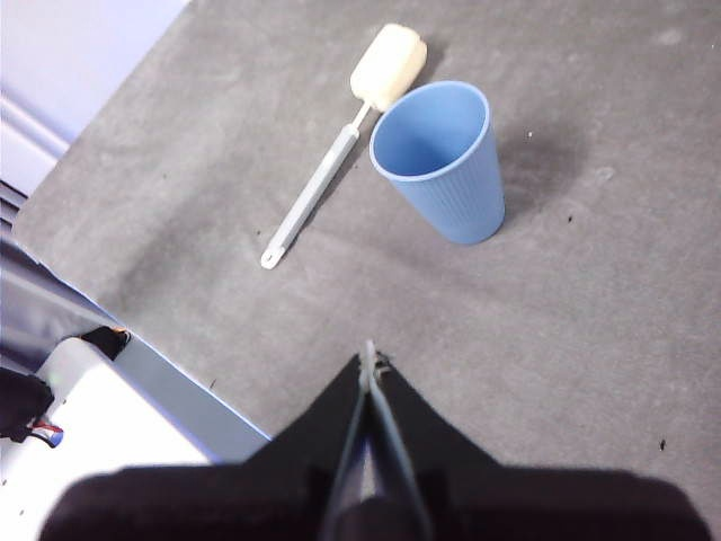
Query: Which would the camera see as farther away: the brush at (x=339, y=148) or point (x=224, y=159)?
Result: point (x=224, y=159)
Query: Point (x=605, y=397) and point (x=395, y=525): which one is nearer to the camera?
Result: point (x=395, y=525)
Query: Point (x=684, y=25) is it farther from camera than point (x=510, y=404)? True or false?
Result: true
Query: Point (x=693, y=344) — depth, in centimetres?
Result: approximately 30.6 cm
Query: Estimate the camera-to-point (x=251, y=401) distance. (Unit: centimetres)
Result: approximately 42.9 cm
